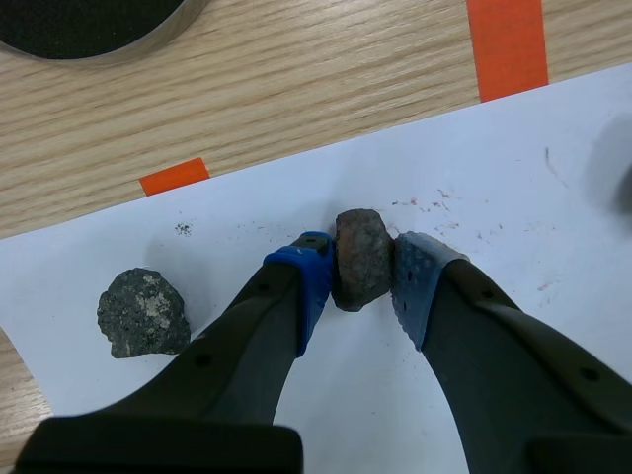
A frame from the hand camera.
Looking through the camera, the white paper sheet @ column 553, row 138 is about 5 inches away.
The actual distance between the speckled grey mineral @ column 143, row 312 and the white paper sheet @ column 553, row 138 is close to 5 inches.
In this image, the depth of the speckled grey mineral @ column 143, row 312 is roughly 4 inches.
